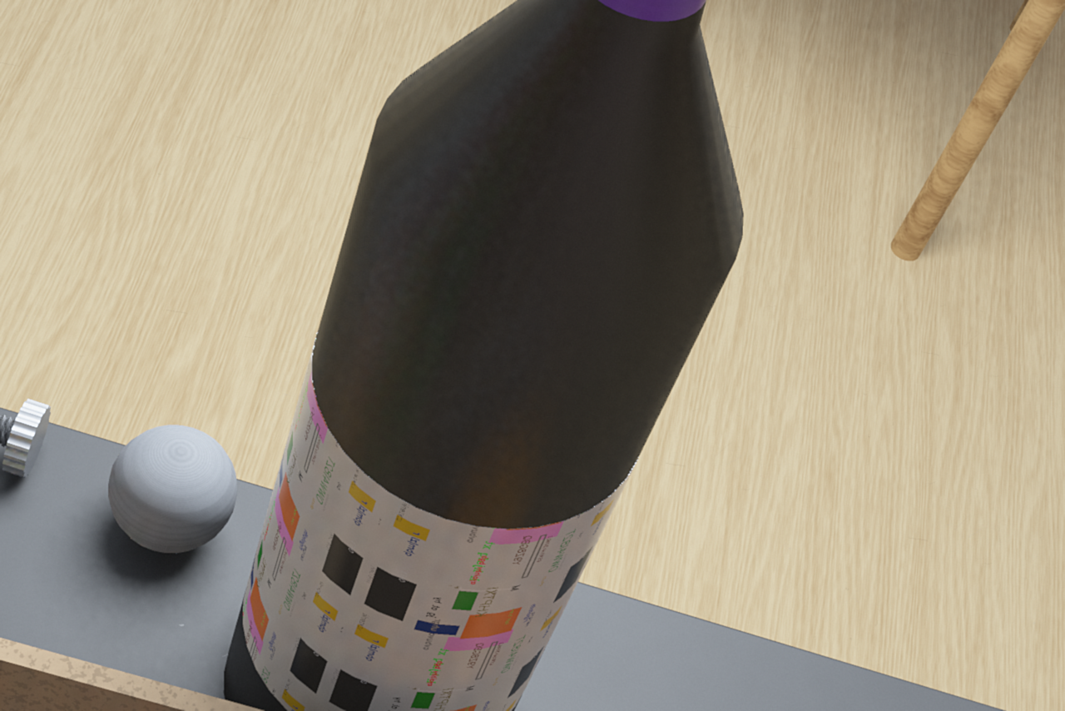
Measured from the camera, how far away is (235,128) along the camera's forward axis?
1787mm

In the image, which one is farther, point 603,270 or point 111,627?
point 111,627

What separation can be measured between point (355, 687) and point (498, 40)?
0.670ft

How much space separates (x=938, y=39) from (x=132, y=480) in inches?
62.89

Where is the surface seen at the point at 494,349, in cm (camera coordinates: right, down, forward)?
(-0.8, -0.1, 46.6)

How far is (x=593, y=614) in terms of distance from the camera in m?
0.697

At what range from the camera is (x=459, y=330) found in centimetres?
46.6

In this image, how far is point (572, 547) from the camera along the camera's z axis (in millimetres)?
538

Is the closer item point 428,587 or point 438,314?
point 438,314

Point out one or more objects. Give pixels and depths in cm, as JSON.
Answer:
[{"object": "ball", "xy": [172, 489], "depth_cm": 64.3}]

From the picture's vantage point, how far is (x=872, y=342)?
182.0 cm

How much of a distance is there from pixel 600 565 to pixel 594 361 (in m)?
1.140

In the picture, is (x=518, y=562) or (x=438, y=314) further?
(x=518, y=562)

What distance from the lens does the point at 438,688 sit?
573 mm

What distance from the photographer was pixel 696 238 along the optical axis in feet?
1.521

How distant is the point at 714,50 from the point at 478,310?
62.57 inches

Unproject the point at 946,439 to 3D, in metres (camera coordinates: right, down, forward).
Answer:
(0.345, 0.070, 1.770)

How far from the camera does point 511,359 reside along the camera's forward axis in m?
0.467
